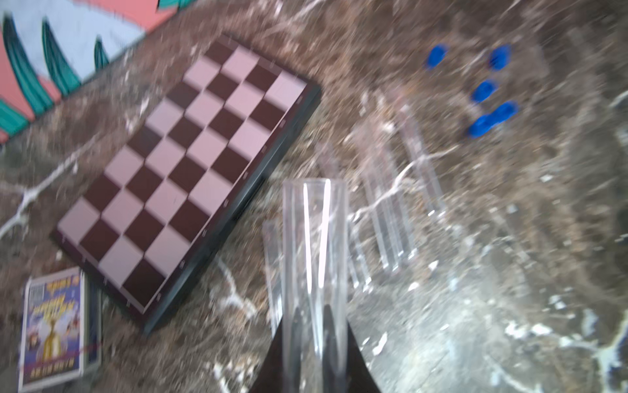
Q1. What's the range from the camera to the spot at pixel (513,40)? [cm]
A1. About 27.4 centimeters.

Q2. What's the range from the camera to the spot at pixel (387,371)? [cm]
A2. About 19.6 centimeters.

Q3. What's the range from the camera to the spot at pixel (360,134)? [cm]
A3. About 25.4 centimeters.

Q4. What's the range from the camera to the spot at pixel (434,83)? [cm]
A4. About 26.5 centimeters.

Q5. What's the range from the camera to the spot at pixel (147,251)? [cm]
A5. About 20.6 centimeters.

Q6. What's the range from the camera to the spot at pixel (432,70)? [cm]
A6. About 27.0 centimeters.

